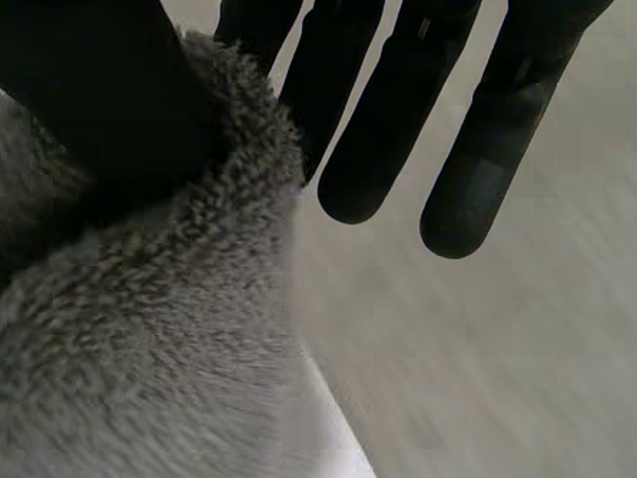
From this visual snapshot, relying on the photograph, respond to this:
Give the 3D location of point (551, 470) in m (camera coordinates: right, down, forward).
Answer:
(0.228, 0.227, 0.568)

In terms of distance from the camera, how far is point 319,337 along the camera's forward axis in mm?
668

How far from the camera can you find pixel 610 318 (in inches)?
22.70

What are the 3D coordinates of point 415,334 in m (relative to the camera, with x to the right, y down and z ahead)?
(0.107, 0.105, 0.633)

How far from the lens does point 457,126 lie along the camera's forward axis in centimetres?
66.1

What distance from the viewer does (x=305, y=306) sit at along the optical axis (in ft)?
2.235

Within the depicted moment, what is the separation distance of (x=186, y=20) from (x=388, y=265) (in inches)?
18.82

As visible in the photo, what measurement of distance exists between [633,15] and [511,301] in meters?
0.334

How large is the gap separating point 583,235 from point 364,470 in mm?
331

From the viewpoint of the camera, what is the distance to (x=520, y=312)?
0.604 meters

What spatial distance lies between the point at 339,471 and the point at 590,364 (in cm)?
26.9

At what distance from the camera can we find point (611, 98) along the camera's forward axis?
0.615 m

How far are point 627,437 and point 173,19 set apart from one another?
2.558 feet

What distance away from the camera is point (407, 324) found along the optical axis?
0.639m

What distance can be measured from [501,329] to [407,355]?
4.06 inches

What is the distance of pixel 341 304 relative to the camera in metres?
0.667

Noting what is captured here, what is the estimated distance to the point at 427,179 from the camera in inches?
26.06

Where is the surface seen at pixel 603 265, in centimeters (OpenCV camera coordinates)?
(28.6, 2.7, 58.8)
